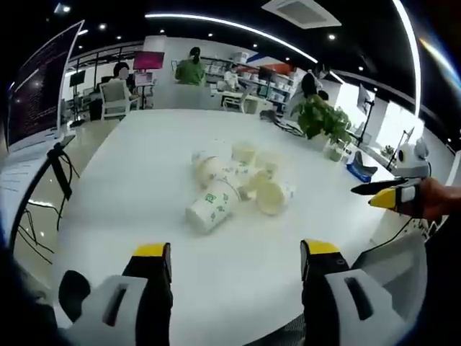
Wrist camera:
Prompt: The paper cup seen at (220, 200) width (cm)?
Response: Looks like 5.4cm.

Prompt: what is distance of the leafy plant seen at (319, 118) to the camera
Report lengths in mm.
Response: It's roughly 670mm from the lens.

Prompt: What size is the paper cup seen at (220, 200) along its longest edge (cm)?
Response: Roughly 10.0cm.

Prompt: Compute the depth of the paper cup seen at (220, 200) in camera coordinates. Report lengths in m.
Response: Roughly 0.253m from the viewpoint.

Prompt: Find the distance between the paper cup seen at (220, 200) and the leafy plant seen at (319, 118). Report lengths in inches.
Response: That's roughly 27.7in.

